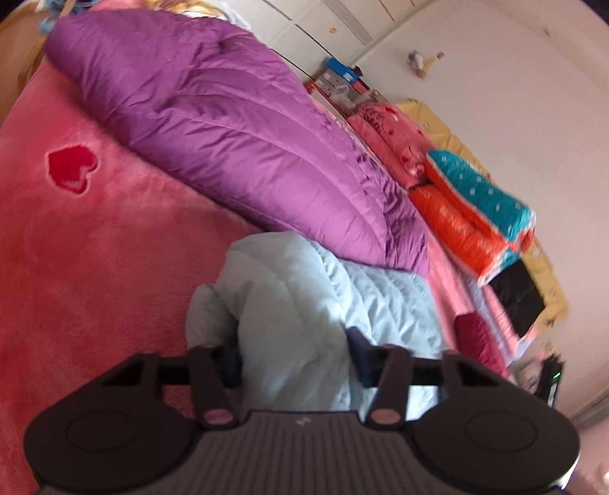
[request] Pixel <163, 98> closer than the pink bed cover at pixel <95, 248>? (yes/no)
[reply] No
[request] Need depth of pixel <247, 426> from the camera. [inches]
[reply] 2.2
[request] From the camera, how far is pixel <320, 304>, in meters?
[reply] 0.124
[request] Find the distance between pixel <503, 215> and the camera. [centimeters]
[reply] 98.1
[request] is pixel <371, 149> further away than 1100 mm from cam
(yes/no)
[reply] Yes
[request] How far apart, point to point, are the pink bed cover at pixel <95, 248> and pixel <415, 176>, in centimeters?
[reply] 149.1
